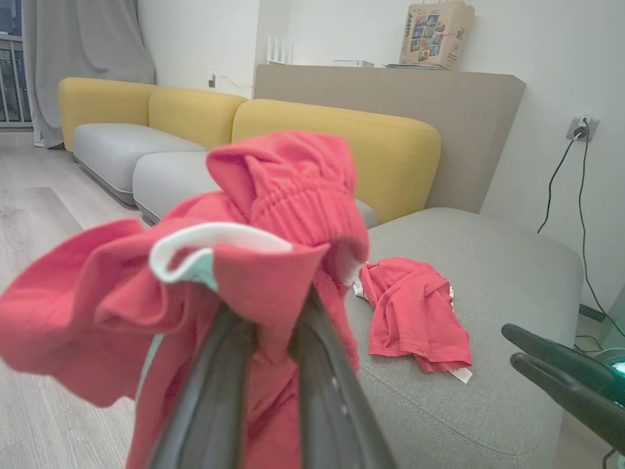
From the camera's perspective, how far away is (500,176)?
1484 millimetres

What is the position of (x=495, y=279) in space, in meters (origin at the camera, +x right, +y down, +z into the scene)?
(0.424, 0.103, 0.784)

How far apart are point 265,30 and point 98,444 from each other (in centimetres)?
230.5

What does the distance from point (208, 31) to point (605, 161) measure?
2.549 m

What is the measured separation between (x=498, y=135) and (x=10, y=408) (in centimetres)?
172.9

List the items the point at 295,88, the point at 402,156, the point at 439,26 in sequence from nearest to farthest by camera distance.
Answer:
1. the point at 402,156
2. the point at 439,26
3. the point at 295,88

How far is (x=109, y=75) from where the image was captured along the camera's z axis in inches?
108.56

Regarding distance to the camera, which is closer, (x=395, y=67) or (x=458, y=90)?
(x=458, y=90)

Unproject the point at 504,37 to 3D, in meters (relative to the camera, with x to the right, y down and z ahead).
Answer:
(0.815, -0.836, 1.368)

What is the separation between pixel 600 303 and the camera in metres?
1.347

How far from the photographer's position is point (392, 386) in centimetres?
47.4

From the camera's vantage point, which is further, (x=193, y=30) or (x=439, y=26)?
(x=193, y=30)

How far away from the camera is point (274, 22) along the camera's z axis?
206.5 cm

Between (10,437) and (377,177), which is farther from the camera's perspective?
(377,177)

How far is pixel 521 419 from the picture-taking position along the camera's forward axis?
0.454m

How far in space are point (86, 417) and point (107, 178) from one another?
1509mm

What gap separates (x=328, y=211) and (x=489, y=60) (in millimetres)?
1715

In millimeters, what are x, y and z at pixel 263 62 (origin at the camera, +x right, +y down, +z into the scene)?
(-332, -1182, 2112)

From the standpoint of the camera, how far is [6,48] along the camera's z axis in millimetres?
2417

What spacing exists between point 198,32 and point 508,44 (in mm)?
2205

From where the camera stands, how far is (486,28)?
1.403m

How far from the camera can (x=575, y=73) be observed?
1251 mm

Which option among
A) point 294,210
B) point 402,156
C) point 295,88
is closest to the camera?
point 294,210
